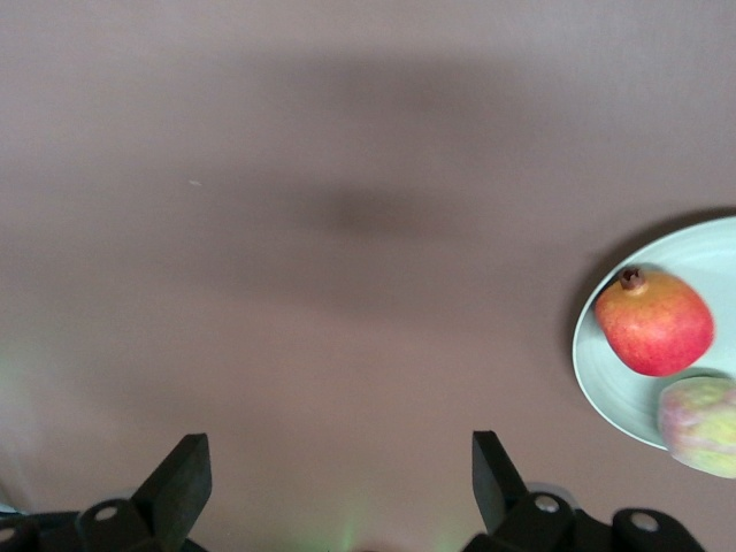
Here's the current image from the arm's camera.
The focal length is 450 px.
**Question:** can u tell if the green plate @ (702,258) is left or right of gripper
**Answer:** right

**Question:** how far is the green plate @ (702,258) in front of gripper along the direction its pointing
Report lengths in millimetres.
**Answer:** 185 millimetres

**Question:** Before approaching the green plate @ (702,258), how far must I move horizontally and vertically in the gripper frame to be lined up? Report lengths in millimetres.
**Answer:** 271 millimetres to the right; 54 millimetres up

